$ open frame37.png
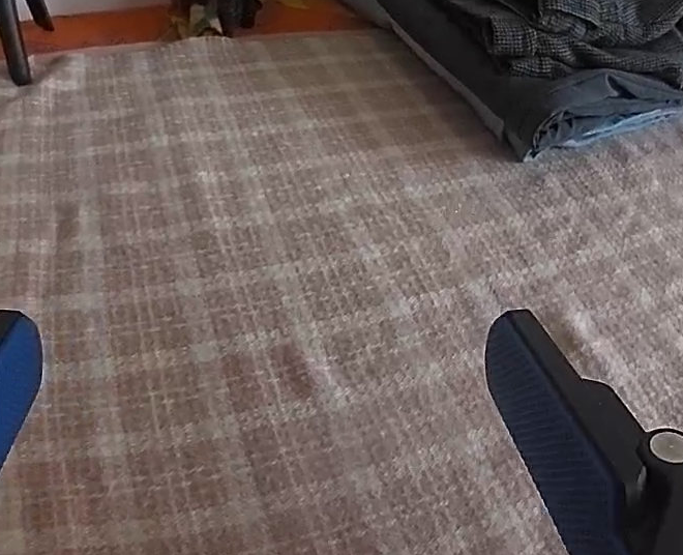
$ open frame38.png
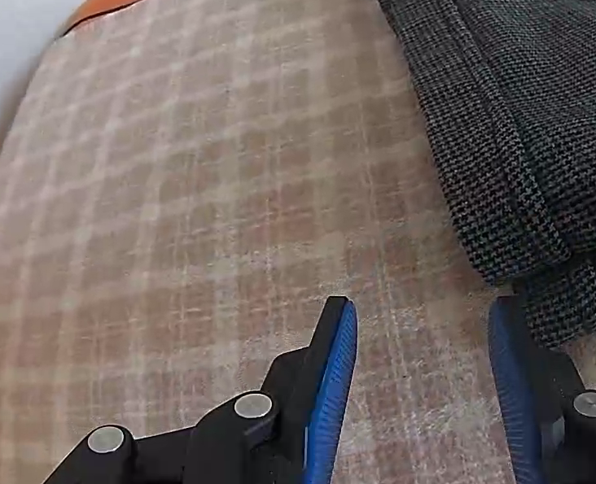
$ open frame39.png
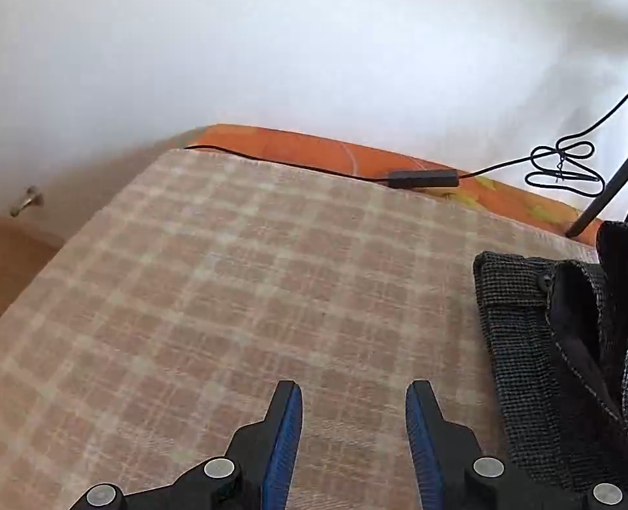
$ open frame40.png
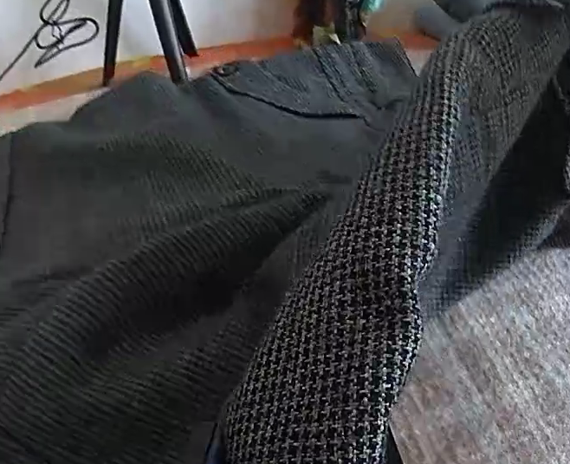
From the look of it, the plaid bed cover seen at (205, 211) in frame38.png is 24 centimetres from the camera.
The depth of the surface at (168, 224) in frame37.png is 33 centimetres.
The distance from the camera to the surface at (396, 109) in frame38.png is 23 centimetres.
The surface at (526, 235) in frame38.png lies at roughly 14 centimetres from the camera.
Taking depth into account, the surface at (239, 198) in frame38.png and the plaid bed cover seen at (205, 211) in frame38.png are 2 centimetres apart.
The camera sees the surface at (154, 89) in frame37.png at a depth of 41 centimetres.
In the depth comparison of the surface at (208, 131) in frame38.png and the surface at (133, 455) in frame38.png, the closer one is the surface at (133, 455) in frame38.png.
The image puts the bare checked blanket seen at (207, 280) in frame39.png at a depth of 26 centimetres.
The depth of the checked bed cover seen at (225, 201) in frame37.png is 35 centimetres.
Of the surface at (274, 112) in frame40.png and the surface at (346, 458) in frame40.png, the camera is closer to the surface at (346, 458) in frame40.png.
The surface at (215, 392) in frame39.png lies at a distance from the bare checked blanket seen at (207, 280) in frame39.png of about 9 centimetres.
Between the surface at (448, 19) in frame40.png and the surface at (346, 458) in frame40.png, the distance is 54 centimetres.
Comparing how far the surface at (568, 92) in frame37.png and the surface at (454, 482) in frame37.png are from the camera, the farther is the surface at (568, 92) in frame37.png.
